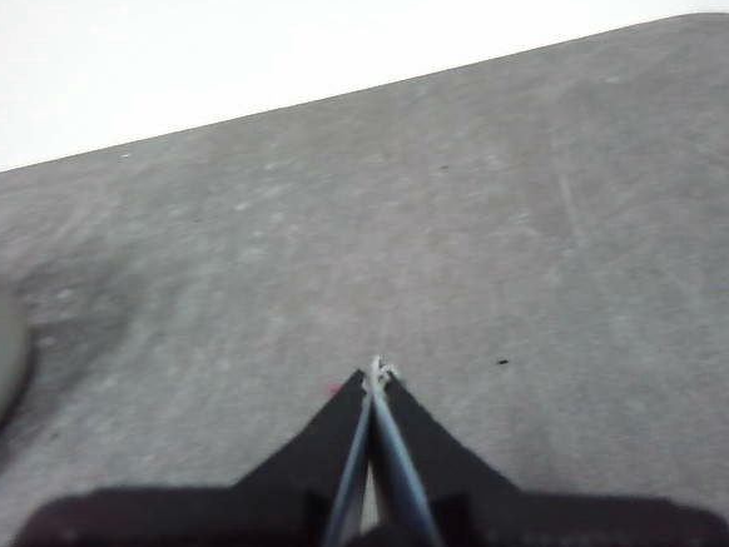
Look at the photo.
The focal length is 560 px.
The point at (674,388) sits 25.3 centimeters from the camera.
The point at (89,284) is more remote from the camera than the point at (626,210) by 8.5 centimeters.
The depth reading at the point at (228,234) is 47.9 centimeters.
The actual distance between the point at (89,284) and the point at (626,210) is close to 40.8 centimeters.
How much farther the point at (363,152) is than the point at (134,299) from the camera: 13.8 centimeters.
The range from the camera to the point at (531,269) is 34.7 centimeters.
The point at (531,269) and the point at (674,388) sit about 11.4 centimeters from each other.
